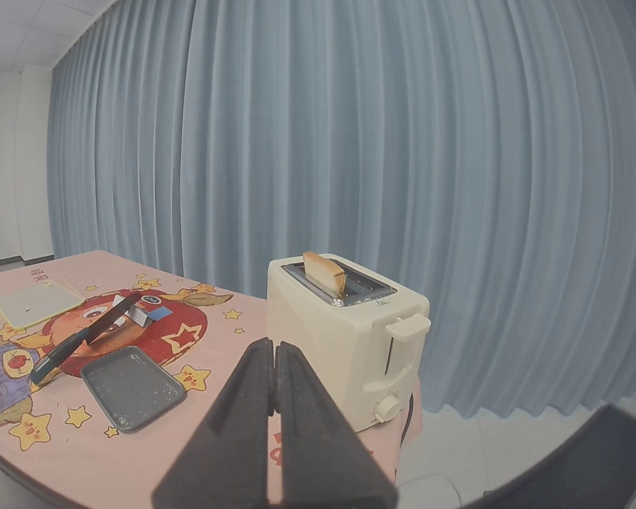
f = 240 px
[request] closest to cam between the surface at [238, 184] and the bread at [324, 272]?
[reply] the bread at [324, 272]
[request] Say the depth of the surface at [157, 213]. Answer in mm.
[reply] around 1271 millimetres
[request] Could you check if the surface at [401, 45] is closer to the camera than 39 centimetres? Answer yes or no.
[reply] no
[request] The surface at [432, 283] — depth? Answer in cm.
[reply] around 94.0 centimetres
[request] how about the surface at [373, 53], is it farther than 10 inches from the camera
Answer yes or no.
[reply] yes
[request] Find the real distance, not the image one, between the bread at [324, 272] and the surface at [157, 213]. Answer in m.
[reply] around 1.417 metres
